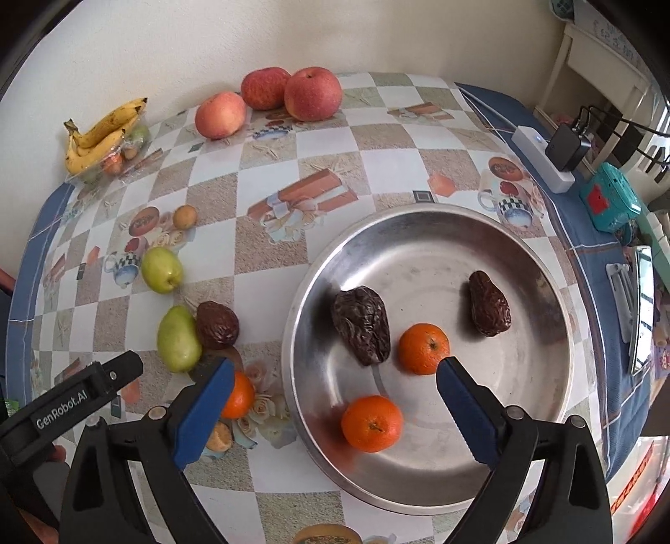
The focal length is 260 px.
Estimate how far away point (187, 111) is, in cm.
32.9
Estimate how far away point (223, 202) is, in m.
0.233
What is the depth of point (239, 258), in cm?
21.3
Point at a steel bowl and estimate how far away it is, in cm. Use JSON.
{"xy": [417, 254], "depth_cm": 20.4}
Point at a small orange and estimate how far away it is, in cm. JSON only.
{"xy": [424, 344], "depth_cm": 15.3}
